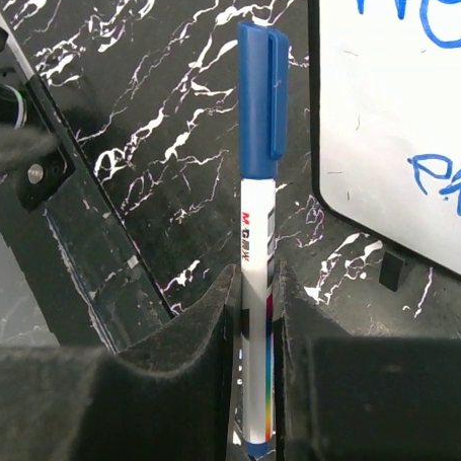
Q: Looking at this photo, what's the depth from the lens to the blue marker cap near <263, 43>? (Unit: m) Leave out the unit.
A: 0.111
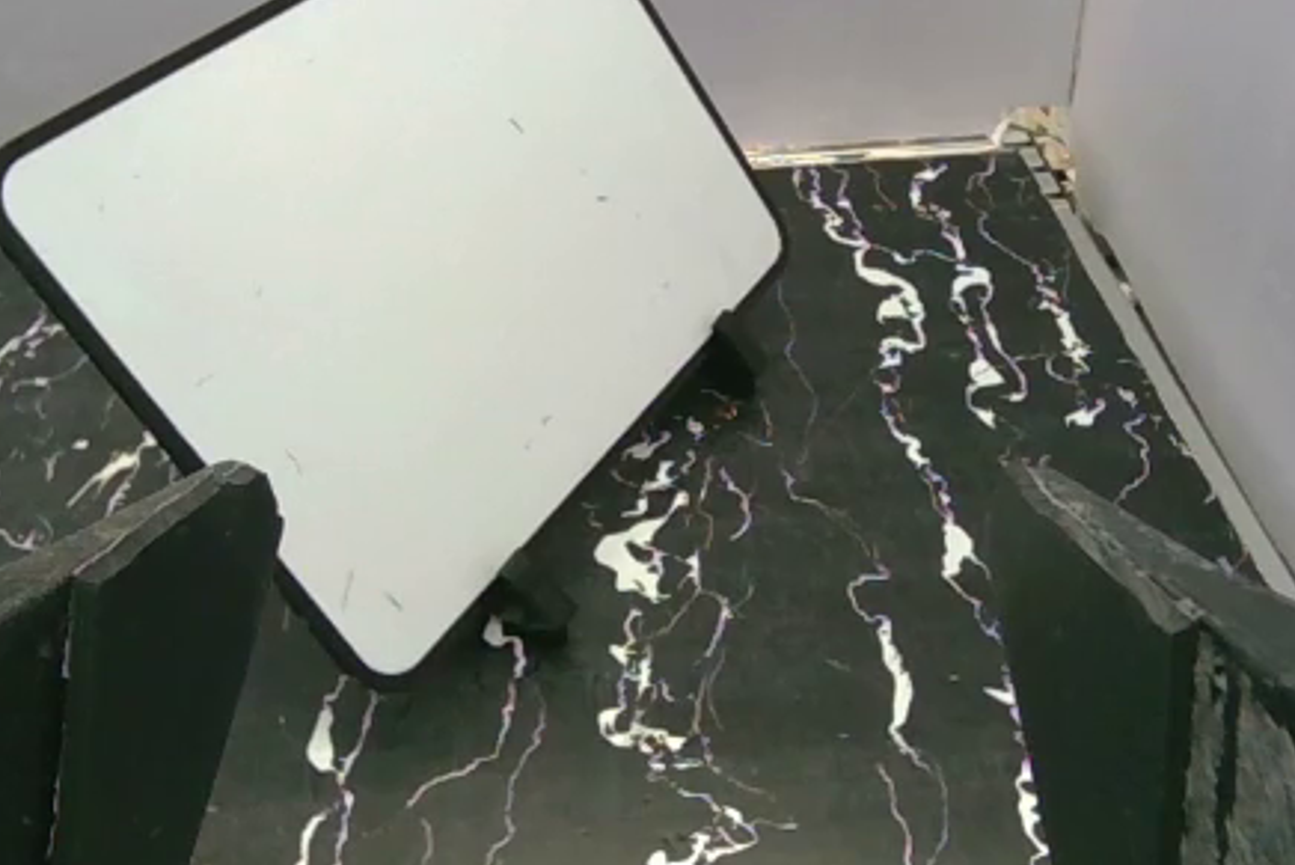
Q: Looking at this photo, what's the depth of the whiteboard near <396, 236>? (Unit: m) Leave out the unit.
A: 0.457
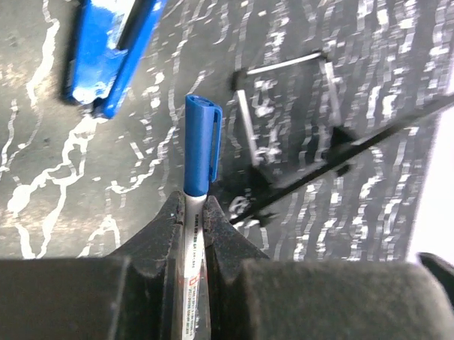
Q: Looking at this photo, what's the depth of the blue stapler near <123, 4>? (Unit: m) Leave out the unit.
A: 0.231
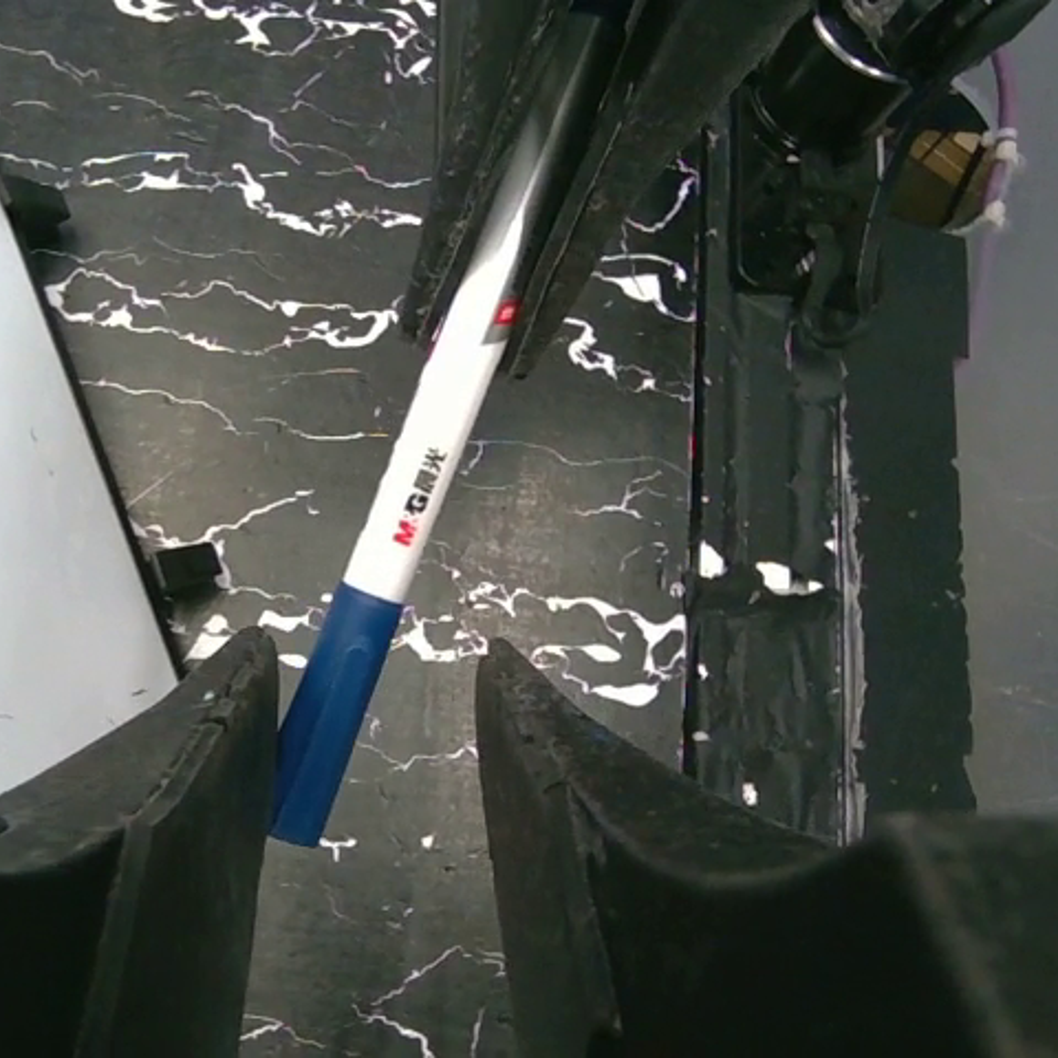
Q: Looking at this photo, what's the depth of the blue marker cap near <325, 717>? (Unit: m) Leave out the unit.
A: 0.137
